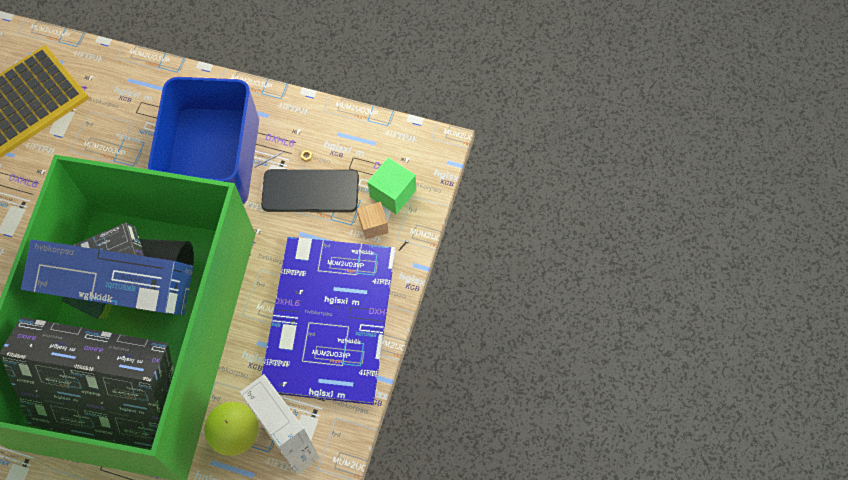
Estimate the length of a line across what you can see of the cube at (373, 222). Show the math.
Physical span ~ 4.8 cm
Edges: (368, 205), (377, 235)
Span in the image = sqrt((377 - 368)**2 + (235 - 205)**2) = 31 px
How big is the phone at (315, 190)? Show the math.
Physical span ~ 14.7 cm
Edges: (262, 190), (357, 191)
Span in the image = sqrt((357 - 262)**2 + (191 - 190)**2) = 95 px
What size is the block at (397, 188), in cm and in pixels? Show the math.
Physical span ~ 6.5 cm
Edges: (374, 173), (410, 197)
Span in the image = sqrt((410 - 374)**2 + (197 - 173)**2) = 43 px
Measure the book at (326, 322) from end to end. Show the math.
Physical span ~ 23.9 cm
Edges: (316, 398), (338, 242)
Span in the image = sqrt((338 - 316)**2 + (398 - 242)**2) = 158 px
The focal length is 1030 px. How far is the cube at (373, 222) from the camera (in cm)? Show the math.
Depth = focal length * physical span / span in the image = 1030 * 4.8 / 31 = 159.5 cm
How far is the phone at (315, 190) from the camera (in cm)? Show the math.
Depth = focal length * physical span / span in the image = 1030 * 14.7 / 95 = 159.4 cm
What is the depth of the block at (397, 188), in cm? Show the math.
Depth = focal length * physical span / span in the image = 1030 * 6.5 / 43 = 155.7 cm
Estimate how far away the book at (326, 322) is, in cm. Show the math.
Depth = focal length * physical span / span in the image = 1030 * 23.9 / 158 = 155.8 cm
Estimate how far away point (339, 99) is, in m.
1.660
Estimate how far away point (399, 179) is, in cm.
154.1
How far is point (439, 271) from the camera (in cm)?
221.7
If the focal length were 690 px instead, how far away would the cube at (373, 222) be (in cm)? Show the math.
Depth = focal length * physical span / span in the image = 690 * 4.8 / 31 = 106.8 cm
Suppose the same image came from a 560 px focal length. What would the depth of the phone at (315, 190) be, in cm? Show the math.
Depth = focal length * physical span / span in the image = 560 * 14.7 / 95 = 86.7 cm
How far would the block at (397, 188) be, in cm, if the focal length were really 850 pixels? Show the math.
Depth = focal length * physical span / span in the image = 850 * 6.5 / 43 = 128.5 cm
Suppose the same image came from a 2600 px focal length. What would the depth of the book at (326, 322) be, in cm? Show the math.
Depth = focal length * physical span / span in the image = 2600 * 23.9 / 158 = 393.3 cm
